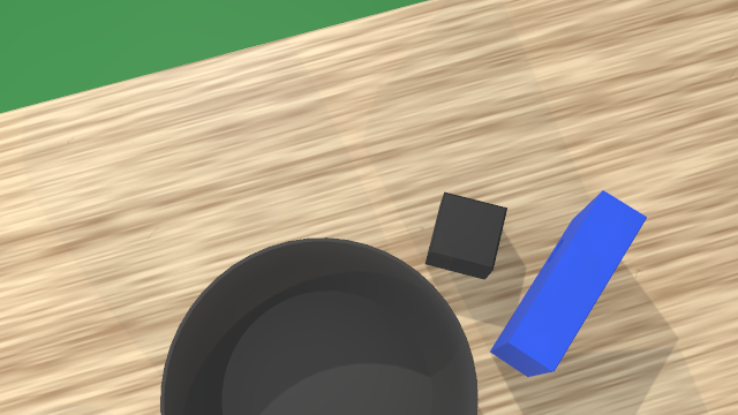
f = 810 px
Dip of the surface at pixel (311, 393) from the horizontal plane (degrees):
0
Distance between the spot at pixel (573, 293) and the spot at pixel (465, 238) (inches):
3
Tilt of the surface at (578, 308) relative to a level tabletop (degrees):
0
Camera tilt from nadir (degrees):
14
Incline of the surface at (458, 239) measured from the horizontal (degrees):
0
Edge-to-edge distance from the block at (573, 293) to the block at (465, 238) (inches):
1
